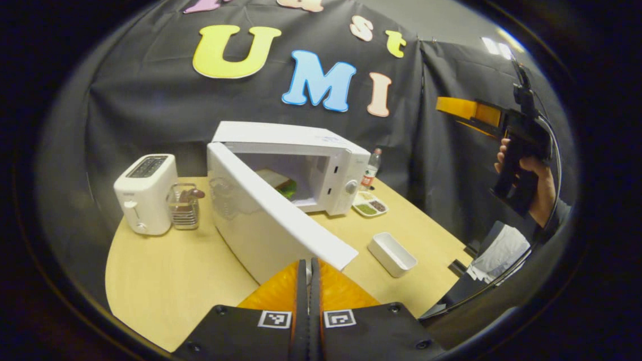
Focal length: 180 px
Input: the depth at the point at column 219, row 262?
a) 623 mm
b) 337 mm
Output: b)
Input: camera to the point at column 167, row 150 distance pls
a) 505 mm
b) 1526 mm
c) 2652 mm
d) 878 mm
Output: a)
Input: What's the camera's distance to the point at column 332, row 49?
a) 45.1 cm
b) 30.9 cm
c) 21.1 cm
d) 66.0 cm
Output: d)
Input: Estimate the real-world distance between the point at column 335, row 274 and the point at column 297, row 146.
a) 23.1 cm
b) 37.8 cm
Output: b)
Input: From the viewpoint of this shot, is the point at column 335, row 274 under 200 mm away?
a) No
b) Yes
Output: b)
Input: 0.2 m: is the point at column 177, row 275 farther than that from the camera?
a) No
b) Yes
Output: b)
